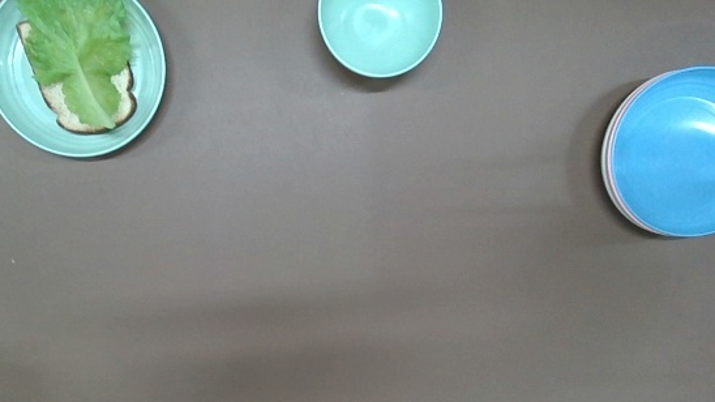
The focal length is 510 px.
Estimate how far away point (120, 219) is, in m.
0.606
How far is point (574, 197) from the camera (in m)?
0.628
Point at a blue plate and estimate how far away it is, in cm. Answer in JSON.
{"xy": [12, 85], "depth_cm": 56.7}
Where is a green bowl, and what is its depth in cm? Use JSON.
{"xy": [380, 1], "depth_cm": 57.2}
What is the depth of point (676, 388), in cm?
66.8
